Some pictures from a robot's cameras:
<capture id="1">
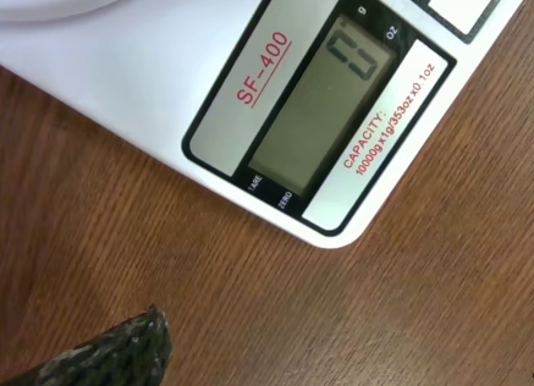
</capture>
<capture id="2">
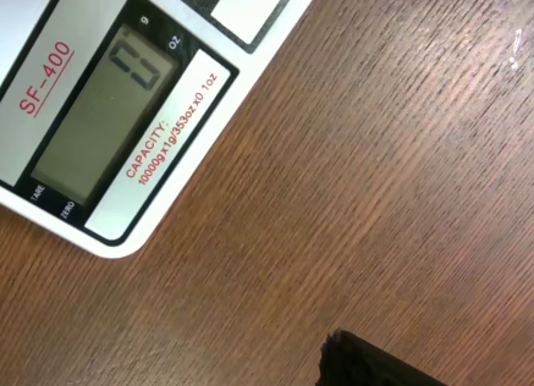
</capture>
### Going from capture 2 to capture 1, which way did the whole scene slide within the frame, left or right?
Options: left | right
right

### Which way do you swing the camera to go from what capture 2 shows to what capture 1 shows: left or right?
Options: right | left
left

